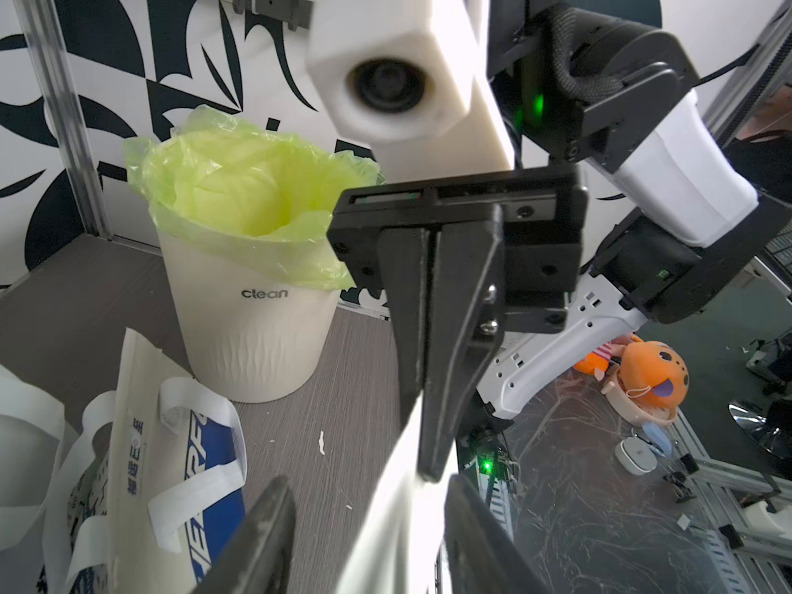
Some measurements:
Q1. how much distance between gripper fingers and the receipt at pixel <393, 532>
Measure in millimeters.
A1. 13 millimeters

